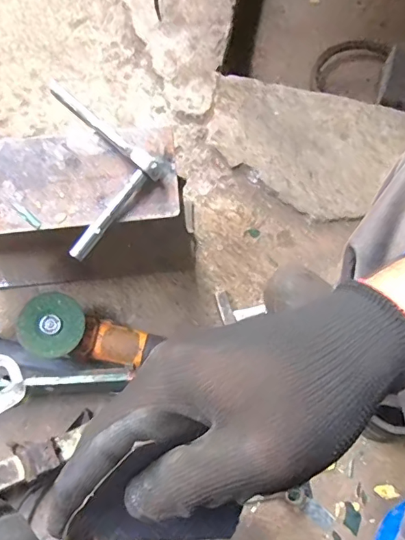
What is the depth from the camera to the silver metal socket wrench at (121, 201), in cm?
56.0
